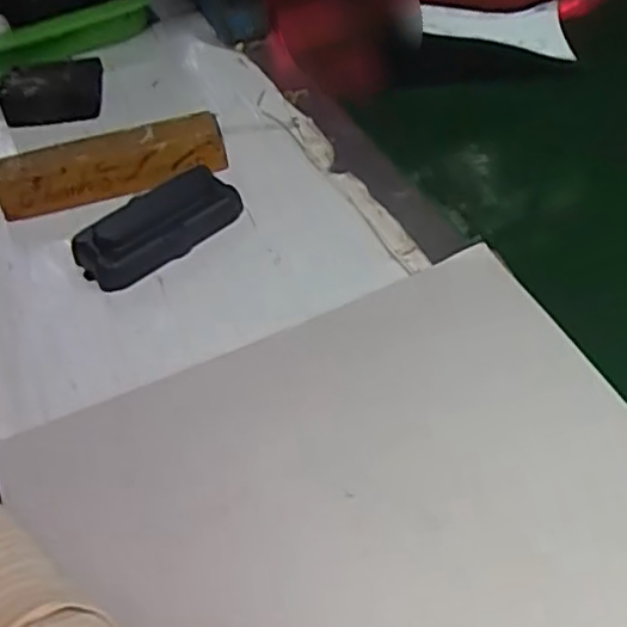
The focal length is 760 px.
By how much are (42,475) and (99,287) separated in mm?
132

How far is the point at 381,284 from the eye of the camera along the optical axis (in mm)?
467

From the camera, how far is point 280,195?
20.76 inches

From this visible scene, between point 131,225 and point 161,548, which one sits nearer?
point 161,548

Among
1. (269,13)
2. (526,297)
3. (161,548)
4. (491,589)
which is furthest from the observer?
(269,13)

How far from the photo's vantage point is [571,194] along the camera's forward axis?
853 mm

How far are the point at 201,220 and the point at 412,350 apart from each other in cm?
17.0

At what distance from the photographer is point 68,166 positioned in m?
0.513

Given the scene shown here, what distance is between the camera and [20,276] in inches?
19.33

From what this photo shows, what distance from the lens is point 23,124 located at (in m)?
0.593

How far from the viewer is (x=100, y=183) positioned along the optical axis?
516 millimetres

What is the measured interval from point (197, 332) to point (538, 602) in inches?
9.19

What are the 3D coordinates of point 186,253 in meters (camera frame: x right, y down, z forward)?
(-0.082, -0.039, 0.492)

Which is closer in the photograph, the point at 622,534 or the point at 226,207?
the point at 622,534

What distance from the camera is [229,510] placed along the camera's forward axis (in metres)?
0.373

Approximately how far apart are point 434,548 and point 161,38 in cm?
51.2

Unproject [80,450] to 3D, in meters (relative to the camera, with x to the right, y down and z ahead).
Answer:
(-0.122, 0.072, 0.401)

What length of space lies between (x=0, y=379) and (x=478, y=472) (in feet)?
0.887

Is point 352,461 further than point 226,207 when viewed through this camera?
No

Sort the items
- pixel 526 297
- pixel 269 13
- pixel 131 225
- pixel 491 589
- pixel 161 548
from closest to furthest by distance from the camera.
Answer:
pixel 491 589 → pixel 161 548 → pixel 526 297 → pixel 131 225 → pixel 269 13

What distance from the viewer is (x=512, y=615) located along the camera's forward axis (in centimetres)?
32.5

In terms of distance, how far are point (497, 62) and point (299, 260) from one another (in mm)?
281

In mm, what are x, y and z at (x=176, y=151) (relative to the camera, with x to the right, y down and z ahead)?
(-95, -113, 528)
